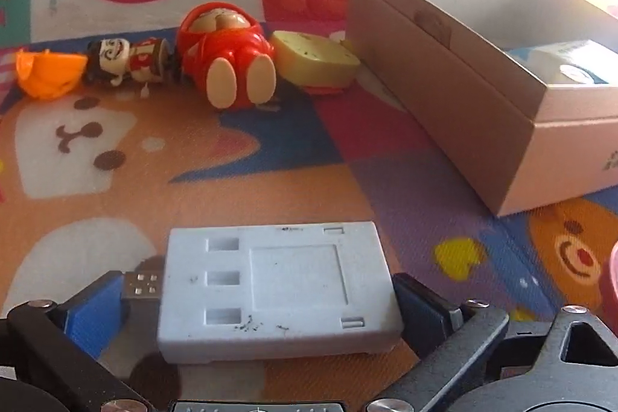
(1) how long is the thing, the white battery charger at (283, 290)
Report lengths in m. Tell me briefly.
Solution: Approximately 0.070 meters.
